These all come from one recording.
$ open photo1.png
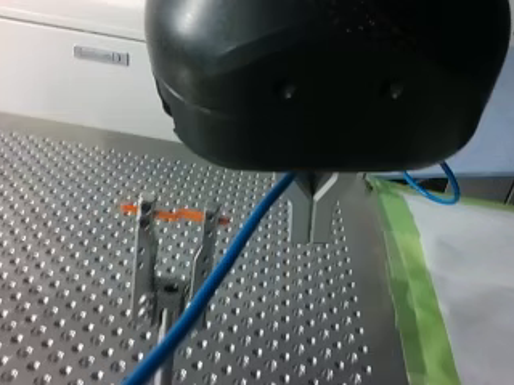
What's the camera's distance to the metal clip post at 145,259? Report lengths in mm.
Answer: 198mm, roughly.
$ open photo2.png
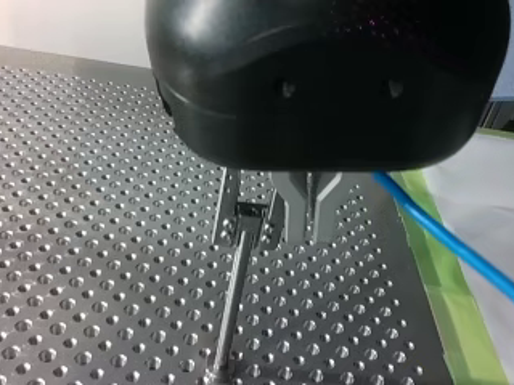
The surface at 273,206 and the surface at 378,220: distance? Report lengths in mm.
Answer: roughly 255mm
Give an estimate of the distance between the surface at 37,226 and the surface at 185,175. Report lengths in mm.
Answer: They're about 140mm apart.
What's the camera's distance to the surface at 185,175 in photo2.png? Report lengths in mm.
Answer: Around 466mm.
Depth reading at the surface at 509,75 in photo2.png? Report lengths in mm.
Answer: Depth: 726mm.
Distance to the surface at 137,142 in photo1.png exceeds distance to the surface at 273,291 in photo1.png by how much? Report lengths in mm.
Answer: About 237mm.
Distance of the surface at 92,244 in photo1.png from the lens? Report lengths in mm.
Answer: About 435mm.
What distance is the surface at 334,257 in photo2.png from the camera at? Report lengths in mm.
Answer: The depth is 400mm.
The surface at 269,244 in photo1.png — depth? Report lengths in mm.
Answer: It's about 476mm away.
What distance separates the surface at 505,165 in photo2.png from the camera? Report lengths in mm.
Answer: I'd say 618mm.
